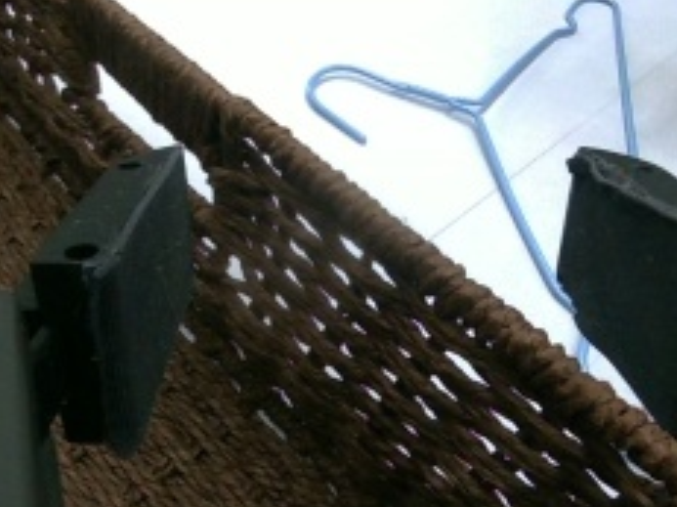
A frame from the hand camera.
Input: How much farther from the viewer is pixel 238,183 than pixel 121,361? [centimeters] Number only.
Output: 10.5
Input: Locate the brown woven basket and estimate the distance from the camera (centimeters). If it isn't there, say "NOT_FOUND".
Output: 420,338, 15.4 cm
